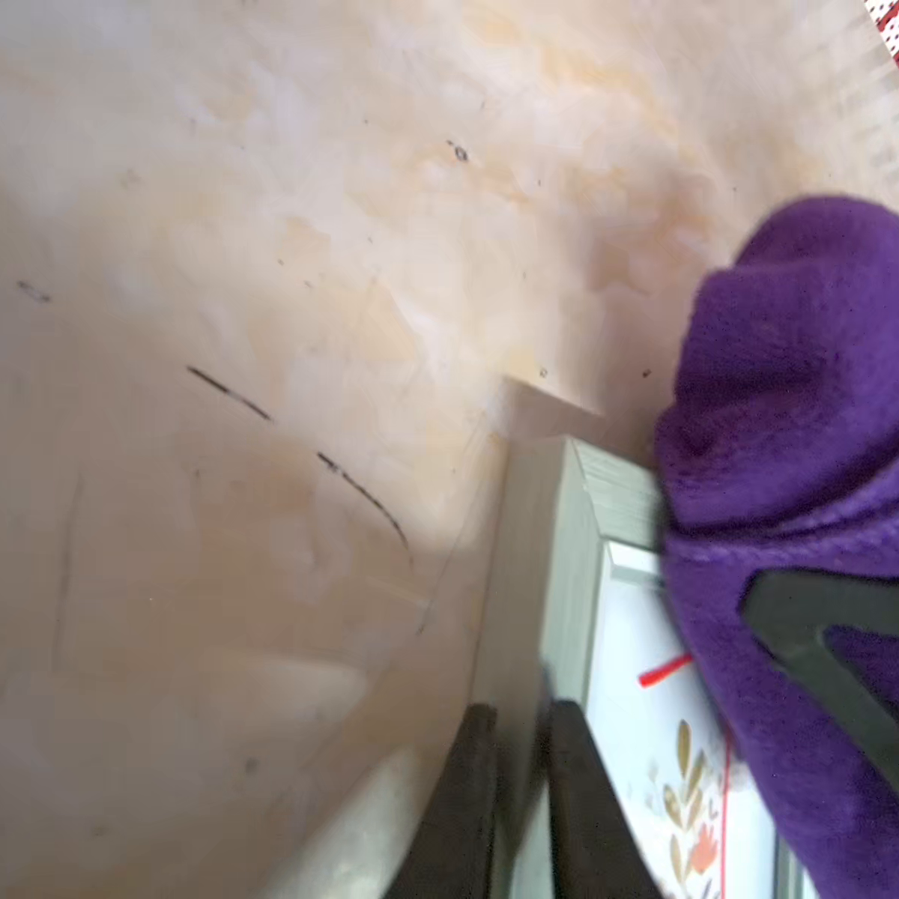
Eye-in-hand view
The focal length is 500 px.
how far is the deep purple towelling cloth at 842,451 off the gripper centerline, left or right in millimetres? A rough figure will do. right: 61 millimeters
In the wrist image, what vertical offset does the deep purple towelling cloth at 842,451 have from the end effector's pointing axis in millimetres? A rough figure will do. up: 45 millimeters
